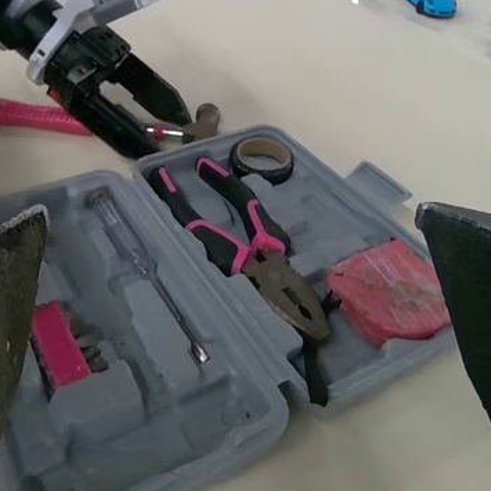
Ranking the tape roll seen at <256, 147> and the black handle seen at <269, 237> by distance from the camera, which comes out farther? The tape roll.
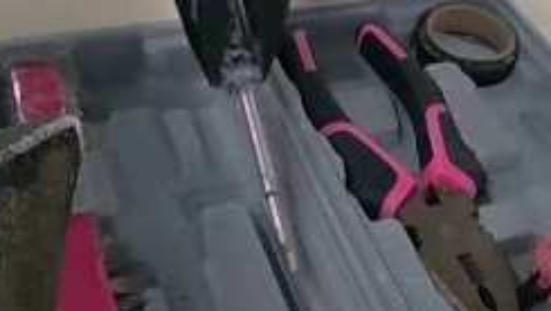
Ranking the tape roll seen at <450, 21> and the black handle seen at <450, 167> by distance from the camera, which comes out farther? The tape roll.
